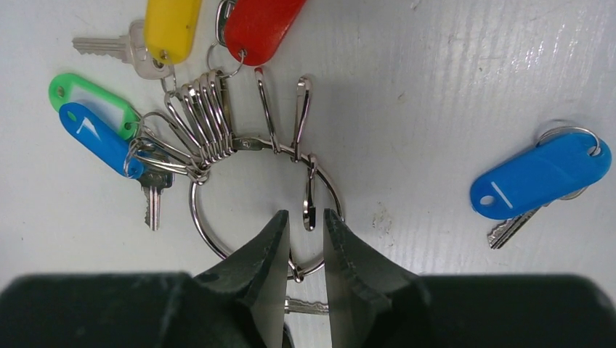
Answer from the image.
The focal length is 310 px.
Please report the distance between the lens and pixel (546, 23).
Maybe 10.5 centimetres.
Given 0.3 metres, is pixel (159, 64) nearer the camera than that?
Yes
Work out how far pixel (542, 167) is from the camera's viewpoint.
About 11.7 centimetres.
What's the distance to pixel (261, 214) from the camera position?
16.6 centimetres from the camera.
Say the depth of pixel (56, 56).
Looks like 15.6 centimetres.
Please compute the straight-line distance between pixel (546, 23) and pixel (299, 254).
14.3 centimetres
